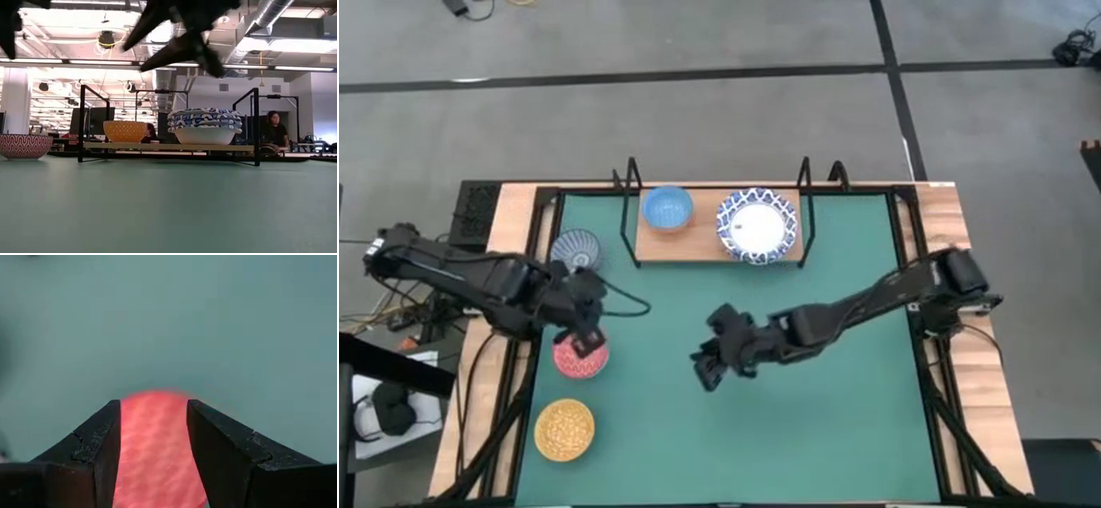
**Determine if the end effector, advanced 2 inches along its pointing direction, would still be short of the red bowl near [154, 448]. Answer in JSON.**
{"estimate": true}

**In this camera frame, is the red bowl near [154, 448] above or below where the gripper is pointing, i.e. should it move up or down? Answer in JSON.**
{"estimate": "down"}

